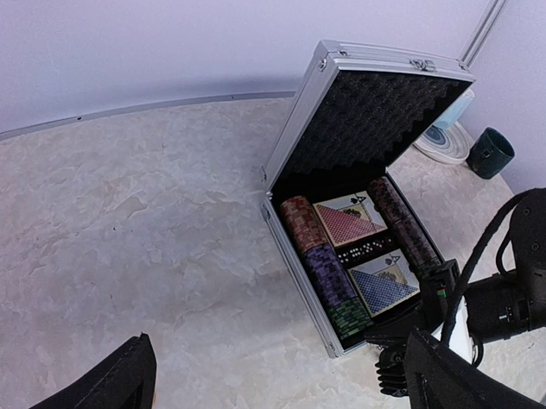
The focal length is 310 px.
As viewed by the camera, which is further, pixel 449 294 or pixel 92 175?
pixel 92 175

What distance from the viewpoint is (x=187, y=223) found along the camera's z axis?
1.202 feet

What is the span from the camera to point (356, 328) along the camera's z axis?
11.32 inches

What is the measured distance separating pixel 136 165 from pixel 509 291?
0.450m

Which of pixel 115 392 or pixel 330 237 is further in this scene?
pixel 330 237

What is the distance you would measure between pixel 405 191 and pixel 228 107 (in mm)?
336

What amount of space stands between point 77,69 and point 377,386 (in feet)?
1.997

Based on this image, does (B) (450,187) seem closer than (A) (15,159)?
No

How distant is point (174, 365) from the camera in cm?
26.9

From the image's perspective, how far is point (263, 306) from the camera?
32.7cm

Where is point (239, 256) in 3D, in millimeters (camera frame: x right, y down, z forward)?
(-39, 62, 356)

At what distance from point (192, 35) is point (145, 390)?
483mm

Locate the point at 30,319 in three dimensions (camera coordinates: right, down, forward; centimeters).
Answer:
(-27.2, 12.9, 25.0)

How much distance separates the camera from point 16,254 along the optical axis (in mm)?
284

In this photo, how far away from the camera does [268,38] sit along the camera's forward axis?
0.479 metres

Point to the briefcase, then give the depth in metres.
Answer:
(369, 117), 0.314 metres

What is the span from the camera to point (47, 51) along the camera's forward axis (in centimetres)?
33.1

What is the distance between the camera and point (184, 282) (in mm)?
323
